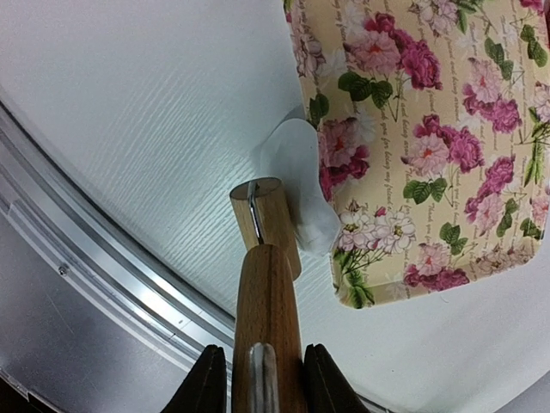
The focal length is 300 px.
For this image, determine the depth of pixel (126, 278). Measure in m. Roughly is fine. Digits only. 0.24
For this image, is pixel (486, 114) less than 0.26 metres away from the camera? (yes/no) yes
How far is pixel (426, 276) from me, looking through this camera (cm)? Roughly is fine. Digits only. 22
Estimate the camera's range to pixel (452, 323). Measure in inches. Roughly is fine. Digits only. 10
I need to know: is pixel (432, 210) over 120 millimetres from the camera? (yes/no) yes
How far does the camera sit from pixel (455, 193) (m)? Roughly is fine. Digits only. 0.20
